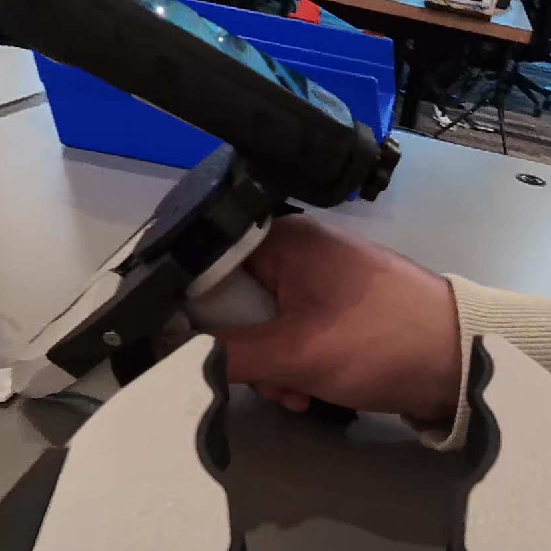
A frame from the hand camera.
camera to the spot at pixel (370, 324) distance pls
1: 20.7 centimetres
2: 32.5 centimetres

1: 20.7 centimetres

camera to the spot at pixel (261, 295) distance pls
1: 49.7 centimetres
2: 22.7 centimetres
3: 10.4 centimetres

2: 22.7 centimetres

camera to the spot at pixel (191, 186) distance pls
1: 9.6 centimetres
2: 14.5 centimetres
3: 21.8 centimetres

3: 21.8 centimetres

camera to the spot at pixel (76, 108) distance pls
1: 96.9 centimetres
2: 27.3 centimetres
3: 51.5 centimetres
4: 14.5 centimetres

3: 51.5 centimetres

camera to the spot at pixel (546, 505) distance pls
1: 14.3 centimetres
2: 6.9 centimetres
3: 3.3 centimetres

2: 6.9 centimetres

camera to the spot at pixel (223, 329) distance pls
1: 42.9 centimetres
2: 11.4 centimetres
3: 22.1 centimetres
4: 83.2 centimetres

3: 22.1 centimetres

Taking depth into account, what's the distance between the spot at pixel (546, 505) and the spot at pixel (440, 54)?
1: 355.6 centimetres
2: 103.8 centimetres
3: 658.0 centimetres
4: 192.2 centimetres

4: 192.2 centimetres

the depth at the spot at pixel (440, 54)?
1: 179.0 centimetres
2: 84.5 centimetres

1: 179.0 centimetres

